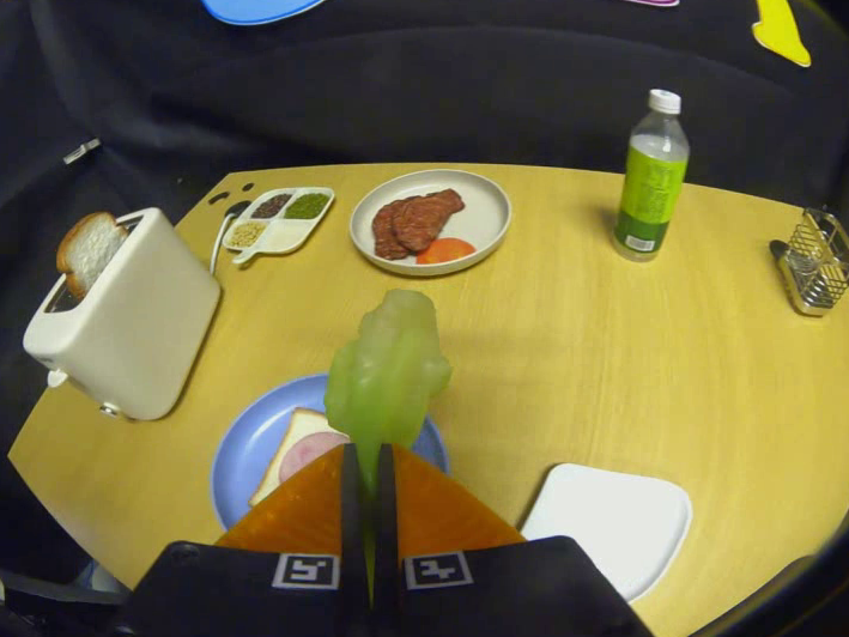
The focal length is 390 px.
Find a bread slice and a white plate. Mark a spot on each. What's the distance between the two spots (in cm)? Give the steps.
Bread slice: pixel (94, 240), depth ≈ 31.4 cm
White plate: pixel (477, 224), depth ≈ 48.4 cm
Gap across the image ≈ 41.1 cm
Depth gap = 48.4 − 31.4 = 17.0 cm
Distance = √(gap across the image² + depth gap²) = √(41.1² + 17.0²) = 44.5 cm
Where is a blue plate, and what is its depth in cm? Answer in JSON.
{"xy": [259, 428], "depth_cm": 31.7}
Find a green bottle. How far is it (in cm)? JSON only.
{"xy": [658, 140], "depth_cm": 26.4}
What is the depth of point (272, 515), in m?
0.089
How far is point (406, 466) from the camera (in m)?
0.123
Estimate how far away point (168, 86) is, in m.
0.645
